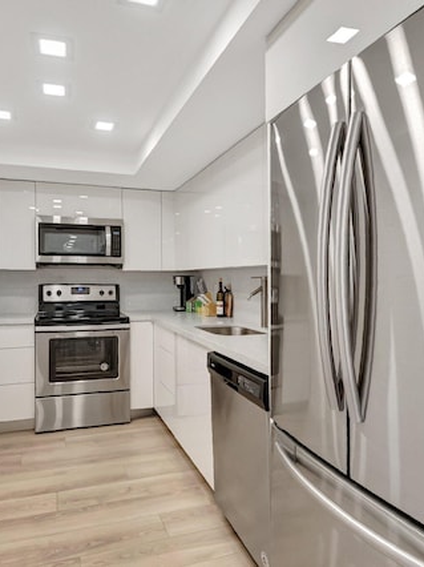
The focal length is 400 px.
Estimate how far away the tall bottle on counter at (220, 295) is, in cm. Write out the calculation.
Edge pixels: (220, 278), (220, 317)
Actual span ≈ 34.0 cm
Span in the image = 317 - 278 = 39 px
Depth = focal length * actual span / span in the image = 400 * 34.0 / 39 = 348.7 cm
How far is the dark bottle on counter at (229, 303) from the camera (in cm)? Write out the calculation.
Edge pixels: (228, 285), (229, 317)
Actual span ≈ 28.4 cm
Span in the image = sqrt((229 - 228)^2 + (317 - 285)^2) = 32 px
Depth = focal length * actual span / span in the image = 400 * 28.4 / 32 = 355.0 cm
